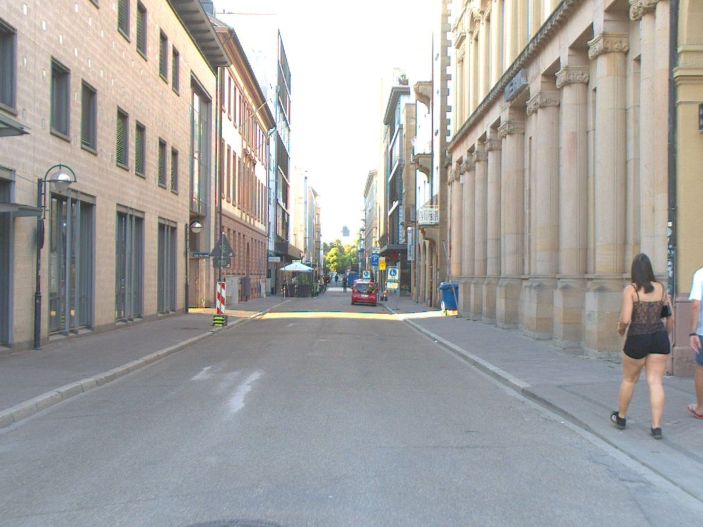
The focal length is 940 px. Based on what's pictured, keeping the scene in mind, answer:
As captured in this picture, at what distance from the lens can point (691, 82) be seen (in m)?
13.9

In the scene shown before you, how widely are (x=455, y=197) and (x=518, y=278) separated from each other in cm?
1409

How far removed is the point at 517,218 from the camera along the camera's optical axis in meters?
27.9

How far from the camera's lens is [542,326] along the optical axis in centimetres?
2325

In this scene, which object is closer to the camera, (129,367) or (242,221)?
(129,367)

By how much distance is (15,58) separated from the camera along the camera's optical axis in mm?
18537

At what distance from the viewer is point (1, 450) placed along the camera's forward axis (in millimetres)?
8677

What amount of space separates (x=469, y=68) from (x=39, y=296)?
75.3 feet

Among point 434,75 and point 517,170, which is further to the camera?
point 434,75

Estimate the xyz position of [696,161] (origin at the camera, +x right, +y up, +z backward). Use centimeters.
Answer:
(514, 145, -1388)

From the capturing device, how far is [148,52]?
30.7 metres

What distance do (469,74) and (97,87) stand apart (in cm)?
1787

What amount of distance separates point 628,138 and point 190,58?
25.0 meters

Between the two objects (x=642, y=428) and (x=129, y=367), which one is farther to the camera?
(x=129, y=367)

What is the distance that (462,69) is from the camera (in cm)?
4093

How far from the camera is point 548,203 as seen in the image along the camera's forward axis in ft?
76.9

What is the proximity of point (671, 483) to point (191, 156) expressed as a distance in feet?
111

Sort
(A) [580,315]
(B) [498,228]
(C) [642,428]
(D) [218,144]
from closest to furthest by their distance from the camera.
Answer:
(C) [642,428]
(A) [580,315]
(B) [498,228]
(D) [218,144]

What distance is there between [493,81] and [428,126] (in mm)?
24185

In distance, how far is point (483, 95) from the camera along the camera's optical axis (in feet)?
113

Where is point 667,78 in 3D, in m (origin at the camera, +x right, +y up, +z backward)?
(4.86, 2.71, -14.33)

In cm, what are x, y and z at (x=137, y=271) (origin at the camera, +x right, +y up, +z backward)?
(-678, -26, -3012)

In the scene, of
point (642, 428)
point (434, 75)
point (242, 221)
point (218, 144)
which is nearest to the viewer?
point (642, 428)
